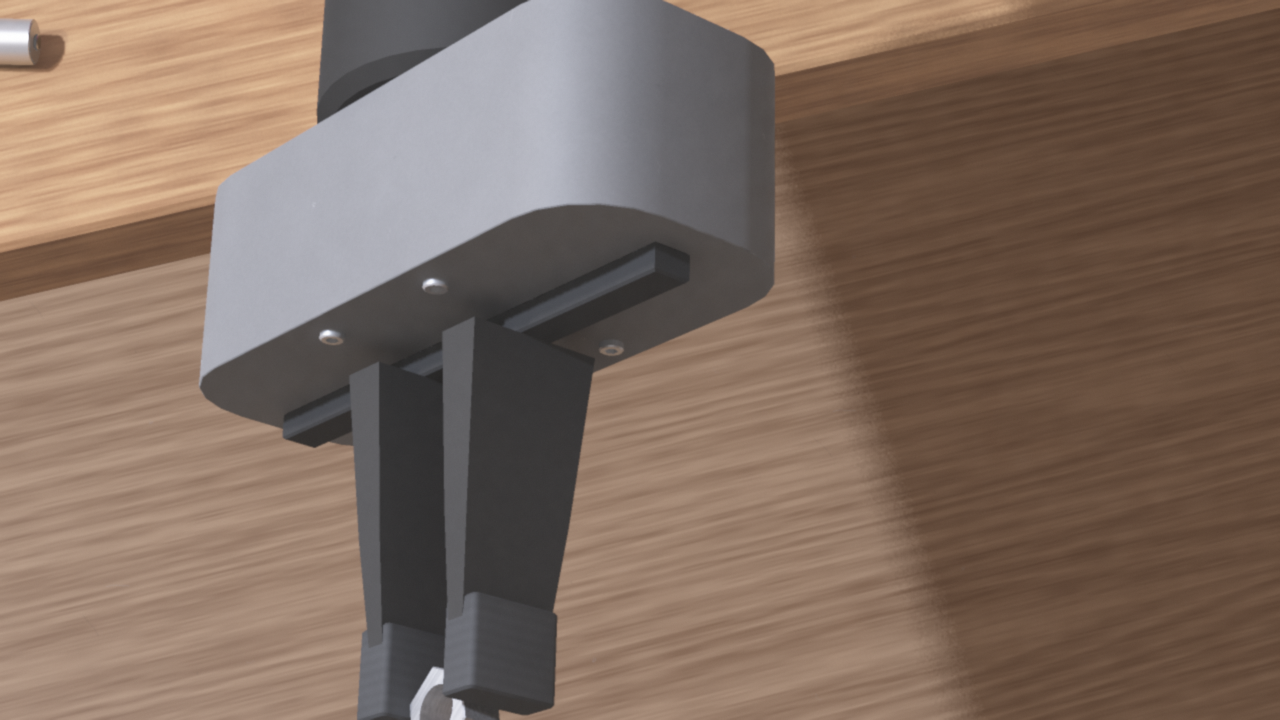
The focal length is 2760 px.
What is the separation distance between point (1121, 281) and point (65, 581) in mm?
708

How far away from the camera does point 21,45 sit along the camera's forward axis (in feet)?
2.80

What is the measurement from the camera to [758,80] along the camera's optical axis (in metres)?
0.52

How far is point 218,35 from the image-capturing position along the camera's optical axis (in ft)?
2.85

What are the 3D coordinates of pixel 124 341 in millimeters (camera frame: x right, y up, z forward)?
(-339, 12, 1814)

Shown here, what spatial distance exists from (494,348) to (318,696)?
119.3cm

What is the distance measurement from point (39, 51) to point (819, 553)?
0.93m

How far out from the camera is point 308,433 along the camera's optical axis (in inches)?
22.85

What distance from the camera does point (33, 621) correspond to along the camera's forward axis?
1716mm

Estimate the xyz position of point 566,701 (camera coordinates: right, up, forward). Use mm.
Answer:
(-45, -208, 1679)

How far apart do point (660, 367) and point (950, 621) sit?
10.03 inches

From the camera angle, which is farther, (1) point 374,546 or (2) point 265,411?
(2) point 265,411

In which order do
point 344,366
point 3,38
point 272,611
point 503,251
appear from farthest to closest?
point 272,611
point 3,38
point 344,366
point 503,251

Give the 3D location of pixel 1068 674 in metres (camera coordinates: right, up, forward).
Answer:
(0.261, -0.191, 1.679)

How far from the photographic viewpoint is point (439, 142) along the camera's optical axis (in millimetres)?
520

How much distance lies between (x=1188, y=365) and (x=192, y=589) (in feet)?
2.14

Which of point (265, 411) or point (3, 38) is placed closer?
point (265, 411)

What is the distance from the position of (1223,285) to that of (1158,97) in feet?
0.50

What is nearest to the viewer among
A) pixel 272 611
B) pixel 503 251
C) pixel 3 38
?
pixel 503 251

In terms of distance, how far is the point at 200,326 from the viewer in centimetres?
181.9

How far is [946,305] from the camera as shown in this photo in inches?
71.28

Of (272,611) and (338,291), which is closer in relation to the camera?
(338,291)

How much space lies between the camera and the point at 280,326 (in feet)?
1.80
